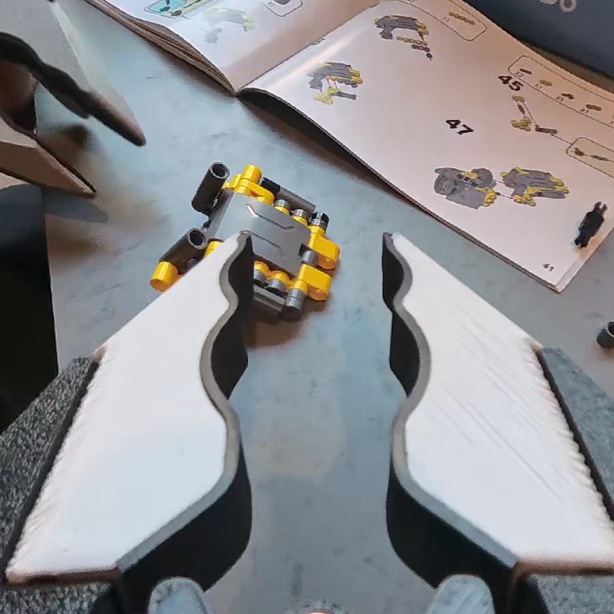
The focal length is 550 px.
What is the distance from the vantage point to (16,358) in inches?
12.49

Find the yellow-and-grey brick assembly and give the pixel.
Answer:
(259, 240)

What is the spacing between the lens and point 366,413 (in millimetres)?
185

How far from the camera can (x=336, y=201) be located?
0.780 ft

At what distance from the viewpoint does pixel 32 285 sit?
339 mm

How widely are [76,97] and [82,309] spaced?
8.1 centimetres

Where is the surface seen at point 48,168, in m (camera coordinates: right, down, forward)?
(-0.097, -0.053, 0.209)

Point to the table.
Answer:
[375, 364]

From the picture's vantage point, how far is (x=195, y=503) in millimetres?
70

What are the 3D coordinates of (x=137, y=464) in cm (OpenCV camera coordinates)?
(-2.3, 2.1, 7.5)

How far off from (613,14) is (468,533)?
28.3cm

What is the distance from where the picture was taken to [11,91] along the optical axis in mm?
264

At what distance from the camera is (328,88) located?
25.8 cm

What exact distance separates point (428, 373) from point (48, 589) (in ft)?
0.20

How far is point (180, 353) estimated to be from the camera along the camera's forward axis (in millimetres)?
95

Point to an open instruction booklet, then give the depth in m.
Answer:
(411, 95), 0.261 m
